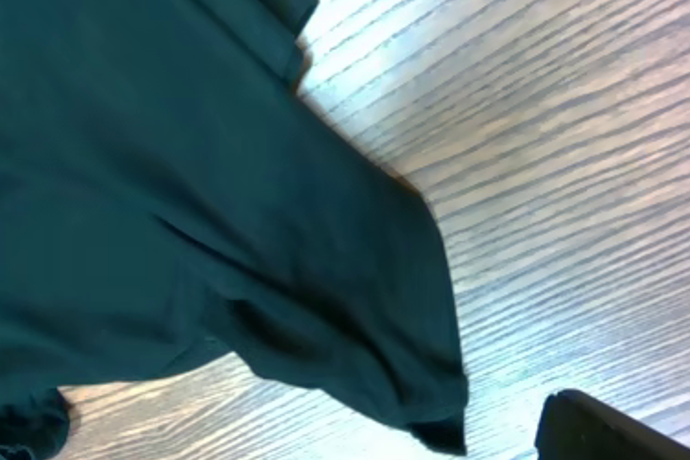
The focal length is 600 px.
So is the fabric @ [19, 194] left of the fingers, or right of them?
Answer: Left.
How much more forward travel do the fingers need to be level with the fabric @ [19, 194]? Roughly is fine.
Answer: About 23 cm.
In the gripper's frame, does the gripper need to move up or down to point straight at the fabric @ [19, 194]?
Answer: Down.
